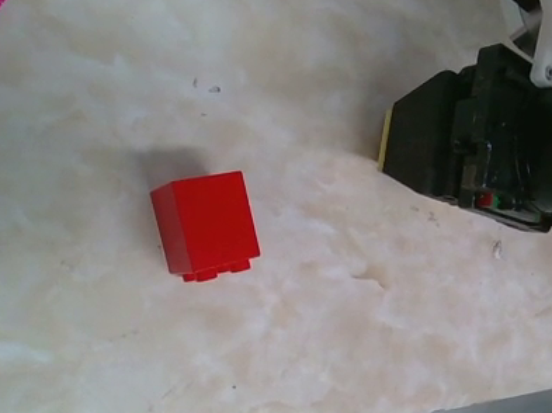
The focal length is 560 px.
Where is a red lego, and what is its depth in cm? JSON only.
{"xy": [202, 212], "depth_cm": 22.9}
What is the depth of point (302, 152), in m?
0.295
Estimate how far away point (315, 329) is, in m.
0.295
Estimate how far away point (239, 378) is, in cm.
26.8
